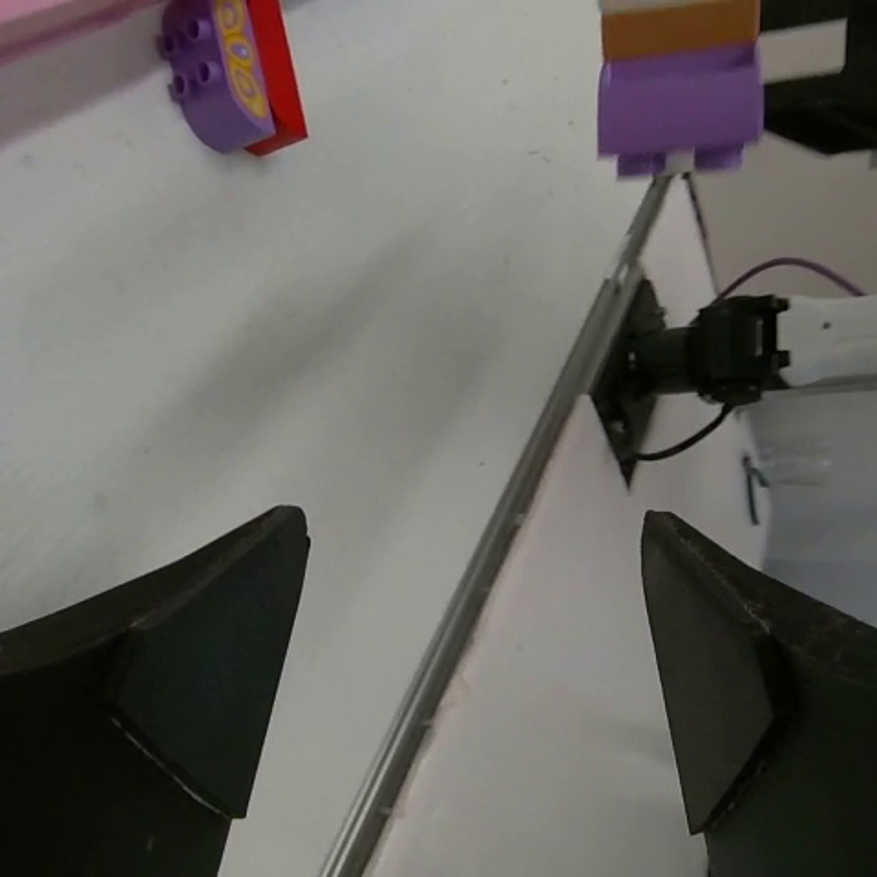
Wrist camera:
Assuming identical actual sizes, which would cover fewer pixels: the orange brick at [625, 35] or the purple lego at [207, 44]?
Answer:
the purple lego
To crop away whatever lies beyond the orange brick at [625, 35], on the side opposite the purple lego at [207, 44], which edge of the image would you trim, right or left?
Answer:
right
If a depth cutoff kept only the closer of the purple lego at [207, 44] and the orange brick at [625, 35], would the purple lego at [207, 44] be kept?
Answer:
no
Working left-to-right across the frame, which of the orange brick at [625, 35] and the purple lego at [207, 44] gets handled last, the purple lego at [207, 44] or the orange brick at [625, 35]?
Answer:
the orange brick
